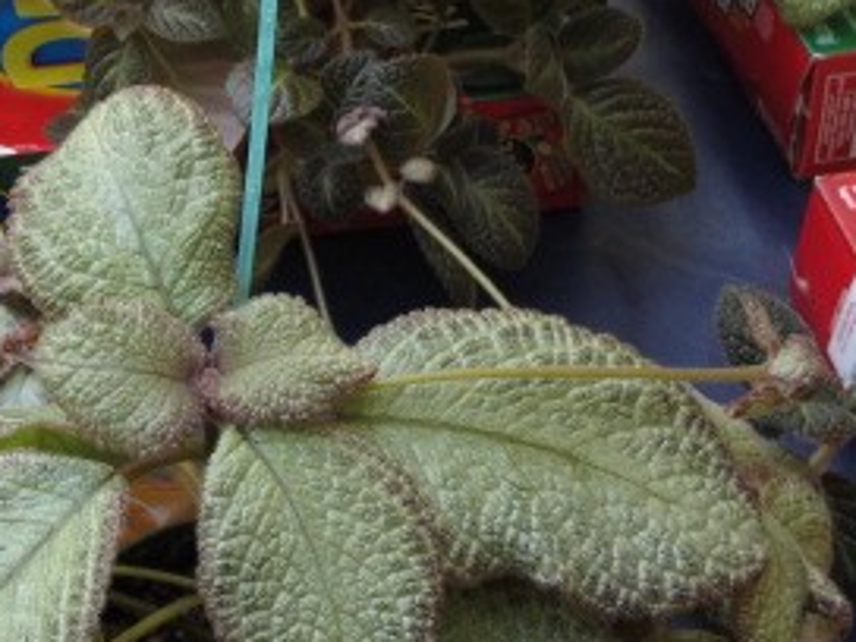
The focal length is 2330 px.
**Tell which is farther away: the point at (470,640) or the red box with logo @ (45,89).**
the red box with logo @ (45,89)

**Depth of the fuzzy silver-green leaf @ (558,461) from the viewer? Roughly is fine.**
~52 cm

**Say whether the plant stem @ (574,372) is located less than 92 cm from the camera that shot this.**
yes

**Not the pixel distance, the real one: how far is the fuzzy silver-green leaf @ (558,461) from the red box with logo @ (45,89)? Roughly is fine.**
~27 cm

